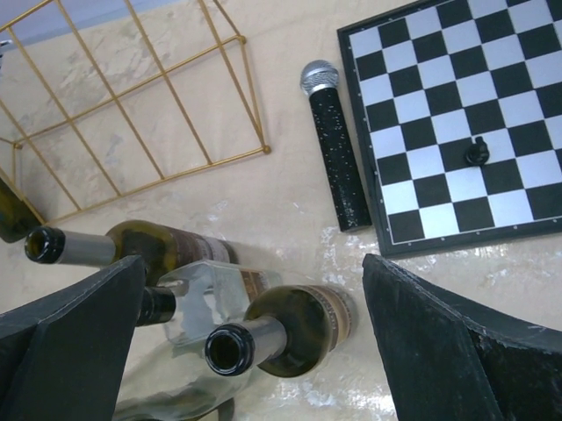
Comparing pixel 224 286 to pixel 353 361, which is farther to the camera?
pixel 353 361

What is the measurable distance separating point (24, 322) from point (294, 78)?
20.95 inches

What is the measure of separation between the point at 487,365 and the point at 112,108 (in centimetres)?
71.5

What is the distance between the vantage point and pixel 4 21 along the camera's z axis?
768 millimetres

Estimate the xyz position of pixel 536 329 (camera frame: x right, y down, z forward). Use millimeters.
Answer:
(52, 24, 81)

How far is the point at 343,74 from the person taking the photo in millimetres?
532

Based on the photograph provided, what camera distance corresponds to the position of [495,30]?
0.46 meters

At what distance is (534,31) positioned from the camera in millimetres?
449

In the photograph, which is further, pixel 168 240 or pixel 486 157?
pixel 486 157

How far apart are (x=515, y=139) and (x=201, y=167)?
40.3cm

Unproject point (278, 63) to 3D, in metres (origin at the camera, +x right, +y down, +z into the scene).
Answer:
(-0.005, -0.219, 0.571)

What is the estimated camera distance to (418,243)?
44.5cm

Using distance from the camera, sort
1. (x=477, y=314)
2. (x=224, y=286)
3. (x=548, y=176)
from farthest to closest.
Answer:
(x=548, y=176), (x=224, y=286), (x=477, y=314)

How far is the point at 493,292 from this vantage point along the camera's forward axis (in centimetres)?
43.0

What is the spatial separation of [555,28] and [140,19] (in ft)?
2.06

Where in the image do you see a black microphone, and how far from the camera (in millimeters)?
(336, 149), 481 millimeters

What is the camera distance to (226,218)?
21.69 inches

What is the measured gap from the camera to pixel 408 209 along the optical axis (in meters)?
0.46
